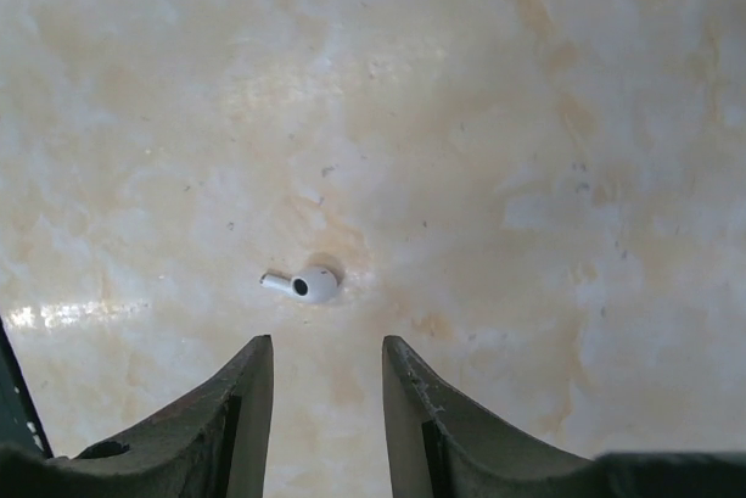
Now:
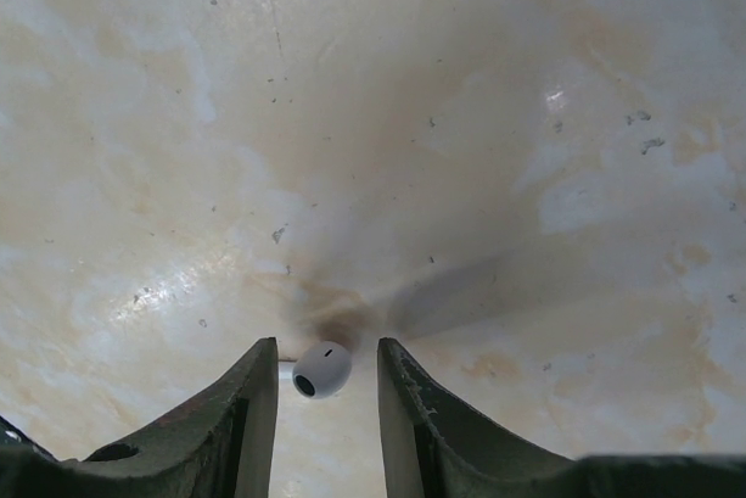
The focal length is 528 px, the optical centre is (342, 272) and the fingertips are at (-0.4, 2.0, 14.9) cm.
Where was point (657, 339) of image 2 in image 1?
[551, 332]
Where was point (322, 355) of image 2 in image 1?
[319, 272]
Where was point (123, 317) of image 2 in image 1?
[165, 201]
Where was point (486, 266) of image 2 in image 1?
[458, 240]
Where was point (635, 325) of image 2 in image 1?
[539, 317]
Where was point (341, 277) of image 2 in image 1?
[357, 217]
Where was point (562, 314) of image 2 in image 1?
[495, 294]
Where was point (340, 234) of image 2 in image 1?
[370, 183]
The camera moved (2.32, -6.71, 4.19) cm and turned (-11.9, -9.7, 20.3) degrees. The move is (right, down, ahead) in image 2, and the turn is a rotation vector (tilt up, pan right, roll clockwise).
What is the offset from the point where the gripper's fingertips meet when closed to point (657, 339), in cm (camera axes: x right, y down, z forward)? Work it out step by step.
Same point in image 1: (551, 332)
Lens distortion: small
With the camera's turn undone = (551, 332) rotated by (11.9, 9.7, -20.3) degrees = (654, 123)
Parallax in y = 123 - 339 = -216 px
Pixels from centre = 123 - 272 = -149 px
Depth = (focal length * move down - pixels from centre * move ahead) / parallax = (528 * (-6.71) - (-149) * 4.19) / (-216) = (-3542.88 - (-624.31)) / (-216) = -2918.57 / (-216) = 13.5 cm
Right of the camera = (x - centre x) * depth / focal length = (657 - 342) * 13.5 / 528 = 8.1 cm
Down from the camera = (y - centre y) * depth / focal length = (339 - 272) * 13.5 / 528 = 1.7 cm
From the fingertips = (right, down, depth) - fingertips = (8.1, 1.7, 13.5) - (-0.4, 2.0, 14.9) = (8.5, -0.3, -1.4) cm
Would the fingertips close on that exact spot? no
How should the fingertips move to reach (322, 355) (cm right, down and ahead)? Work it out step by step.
Same point in image 1: (319, 272)
Lens distortion: small
With the camera's turn undone = (319, 272) rotated by (11.9, 9.7, -20.3) degrees = (389, 155)
Parallax in y = 155 - 355 = -200 px
Pixels from centre = 155 - 272 = -117 px
Depth = (focal length * move down - pixels from centre * move ahead) / parallax = (528 * (-6.71) - (-117) * 4.19) / (-200) = (-3542.88 - (-490.23)) / (-200) = -3052.65 / (-200) = 15.3 cm
Right of the camera = (x - centre x) * depth / focal length = (322 - 342) * 15.3 / 528 = -0.6 cm
Down from the camera = (y - centre y) * depth / focal length = (355 - 272) * 15.3 / 528 = 2.4 cm
From the fingertips = (right, down, depth) - fingertips = (-0.6, 2.4, 15.3) - (-0.4, 2.0, 14.9) = (-0.2, 0.4, 0.4) cm
Would the fingertips close on that exact spot? yes
